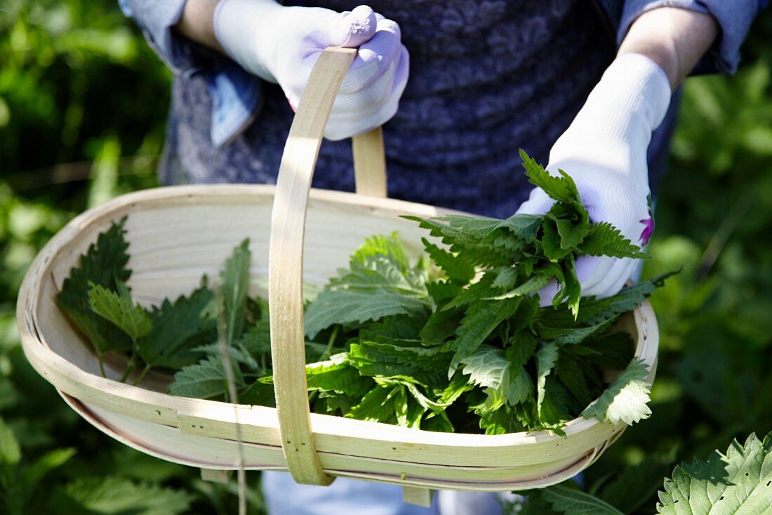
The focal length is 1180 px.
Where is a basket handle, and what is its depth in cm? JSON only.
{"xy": [293, 252], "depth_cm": 84.6}
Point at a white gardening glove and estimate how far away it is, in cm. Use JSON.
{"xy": [610, 164], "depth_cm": 94.4}
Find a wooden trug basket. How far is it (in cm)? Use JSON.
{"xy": [281, 433], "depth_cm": 87.1}
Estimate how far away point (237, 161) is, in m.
1.191
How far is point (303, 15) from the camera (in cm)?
99.5
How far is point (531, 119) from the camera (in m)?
1.119
